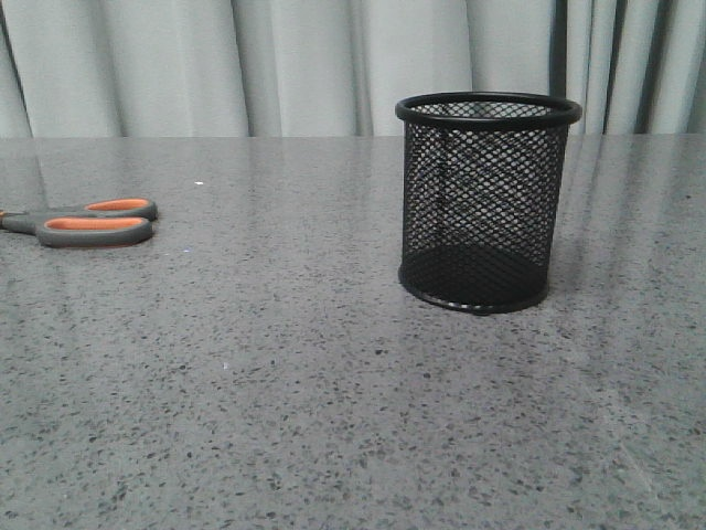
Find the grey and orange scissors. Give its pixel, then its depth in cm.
(99, 223), 37.1 cm
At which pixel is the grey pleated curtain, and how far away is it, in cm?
(68, 67), 63.7 cm
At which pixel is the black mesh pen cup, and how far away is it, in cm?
(482, 194), 24.9 cm
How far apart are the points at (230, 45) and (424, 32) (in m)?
0.226
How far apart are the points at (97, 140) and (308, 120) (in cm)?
26.2
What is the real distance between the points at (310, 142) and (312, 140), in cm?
0.4
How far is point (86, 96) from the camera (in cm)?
64.9
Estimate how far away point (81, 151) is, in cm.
66.0
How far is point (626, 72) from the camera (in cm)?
66.9
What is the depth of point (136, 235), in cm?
35.3
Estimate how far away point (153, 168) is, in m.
0.727
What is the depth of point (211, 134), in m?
0.670
